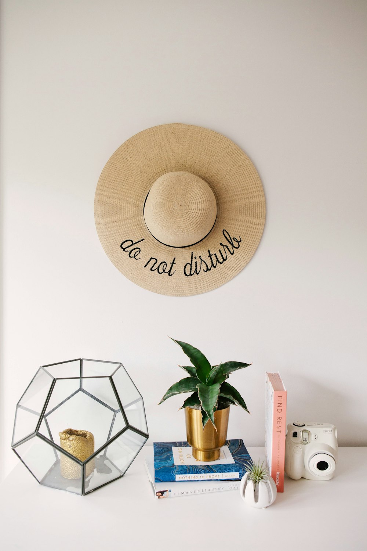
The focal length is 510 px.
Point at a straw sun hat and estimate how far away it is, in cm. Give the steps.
Location: (179, 209)
Endpoints: (133, 136), (225, 282)
Size in the image = √((225 − 133)² + (282 − 136)²) = 173 px
True size ≈ 38.0 cm
Distance from the camera = focal length × true size / size in the image = 510 × 38.0 / 173 = 112.0 cm
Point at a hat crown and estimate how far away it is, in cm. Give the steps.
Location: (180, 209)
Endpoints: (174, 246), (185, 172)
Size in the image = √((185 − 174)² + (246 − 172)²) = 75 px
True size ≈ 15.8 cm
Distance from the camera = focal length × true size / size in the image = 510 × 15.8 / 75 = 107.4 cm
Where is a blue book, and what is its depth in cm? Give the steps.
Location: (195, 470)
Endpoints: (155, 463), (250, 462)
Size in the image = √((250 − 155)² + (463 − 462)²) = 95 px
True size ≈ 18.6 cm
Distance from the camera = focal length × true size / size in the image = 510 × 18.6 / 95 = 99.9 cm
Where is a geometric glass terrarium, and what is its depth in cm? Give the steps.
Location: (80, 424)
Endpoints: (33, 476), (127, 373)
Size in the image = √((127 − 33)² + (476 − 373)²) = 139 px
True size ≈ 26.5 cm
Distance from the camera = focal length × true size / size in the image = 510 × 26.5 / 139 = 97.2 cm
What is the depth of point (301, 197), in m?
1.155
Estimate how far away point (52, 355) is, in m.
1.148
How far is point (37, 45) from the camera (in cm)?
112.4
